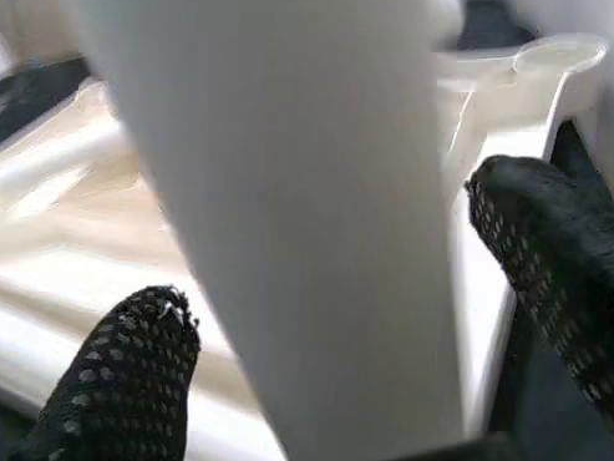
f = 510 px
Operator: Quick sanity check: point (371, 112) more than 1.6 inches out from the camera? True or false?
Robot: True.
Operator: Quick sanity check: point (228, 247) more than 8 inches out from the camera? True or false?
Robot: False.
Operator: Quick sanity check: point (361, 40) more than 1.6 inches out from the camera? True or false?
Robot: True.
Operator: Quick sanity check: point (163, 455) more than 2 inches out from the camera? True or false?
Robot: True.
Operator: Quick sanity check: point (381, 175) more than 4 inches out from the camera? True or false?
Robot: False.
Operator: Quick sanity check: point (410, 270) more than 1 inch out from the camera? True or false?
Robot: True.
